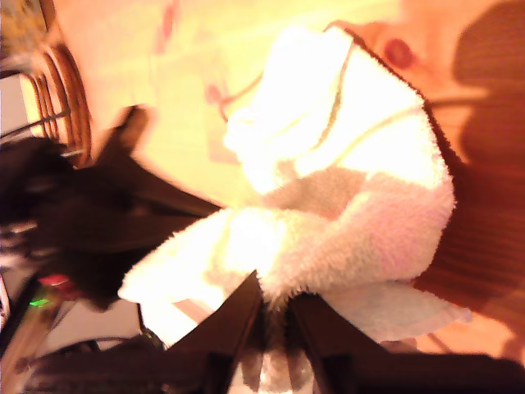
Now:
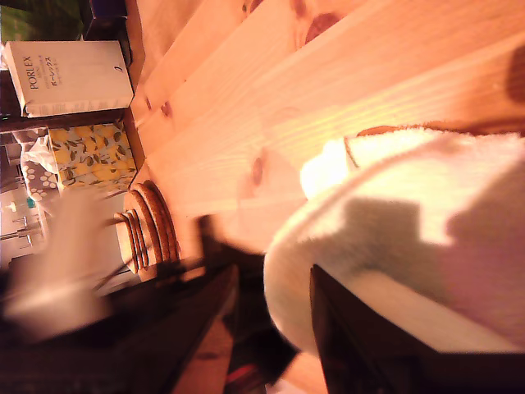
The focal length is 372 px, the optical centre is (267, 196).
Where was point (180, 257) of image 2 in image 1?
[93, 128]
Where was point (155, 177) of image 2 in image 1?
[66, 37]
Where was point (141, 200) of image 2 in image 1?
[51, 64]
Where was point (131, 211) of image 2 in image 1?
[39, 74]
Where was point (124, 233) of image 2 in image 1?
[31, 99]
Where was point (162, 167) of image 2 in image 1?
[74, 25]
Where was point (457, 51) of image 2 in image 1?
out of view
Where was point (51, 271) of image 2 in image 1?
out of view
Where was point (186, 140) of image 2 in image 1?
out of view
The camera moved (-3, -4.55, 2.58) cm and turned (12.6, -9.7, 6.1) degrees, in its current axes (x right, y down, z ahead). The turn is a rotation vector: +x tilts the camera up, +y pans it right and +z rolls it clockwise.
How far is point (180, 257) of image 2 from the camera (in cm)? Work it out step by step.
Match in image 1: (93, 128)
Lens distortion: small
With the camera's turn undone = (93, 128) rotated by (-12.6, 9.7, -6.1) degrees = (165, 226)
Shift in y = 226 - 257 = -31 px
Pixels from centre = 226 - 196 = 30 px
Depth = (focal length * move down - pixels from centre * move ahead) / shift = (372 * (-4.55) - 30 * 2.58) / (-31) = (-1692.6 - 77.4) / (-31) = -1770 / (-31) = 57.1 cm
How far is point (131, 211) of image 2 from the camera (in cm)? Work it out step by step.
Match in image 1: (39, 74)
Lens distortion: small
With the camera's turn undone = (39, 74) rotated by (-12.6, 9.7, -6.1) degrees = (119, 185)
Shift in y = 185 - 211 = -26 px
Pixels from centre = 185 - 196 = -11 px
Depth = (focal length * move down - pixels from centre * move ahead) / shift = (372 * (-4.55) - (-11) * 2.58) / (-26) = (-1692.6 - (-28.38)) / (-26) = -1664.22 / (-26) = 64.0 cm
